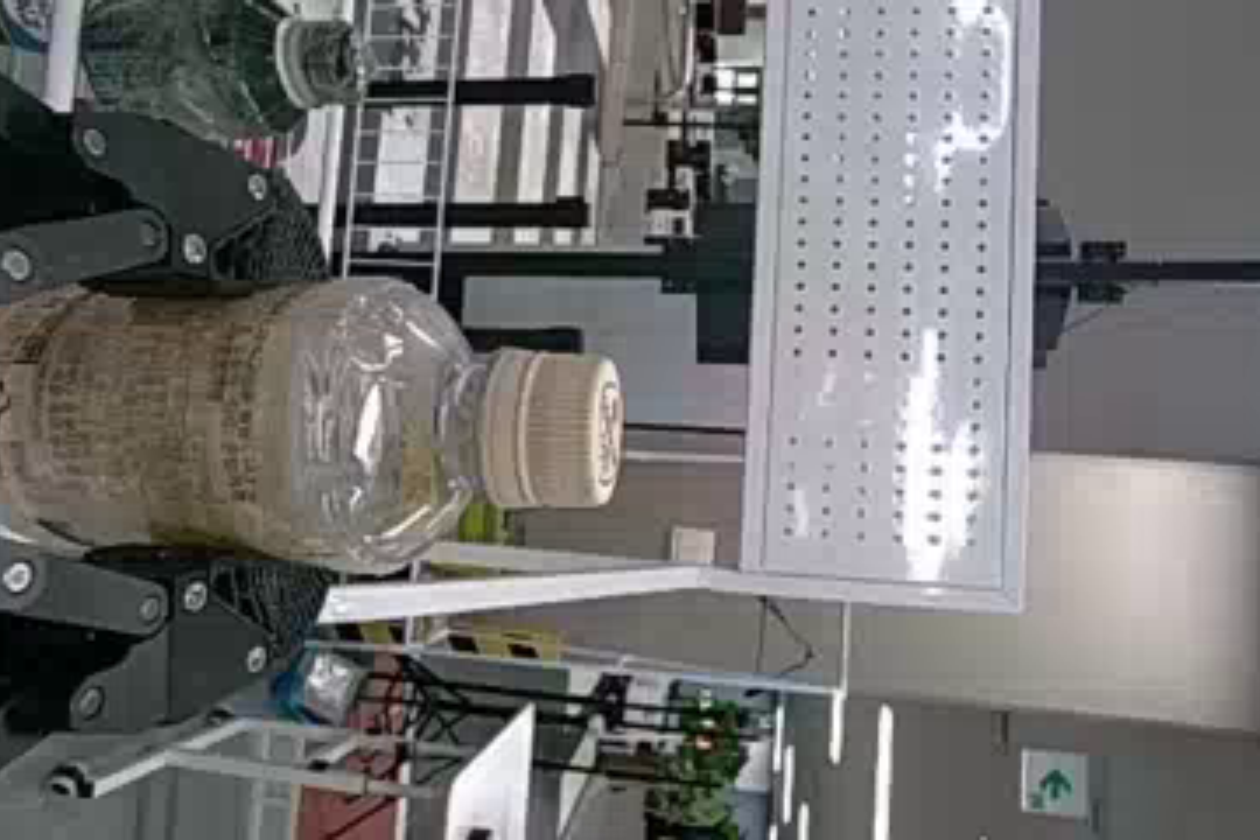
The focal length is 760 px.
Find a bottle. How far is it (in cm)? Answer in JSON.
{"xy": [222, 64], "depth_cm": 36.1}
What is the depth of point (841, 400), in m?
0.54
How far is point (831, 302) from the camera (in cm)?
54.4
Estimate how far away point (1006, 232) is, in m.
0.53
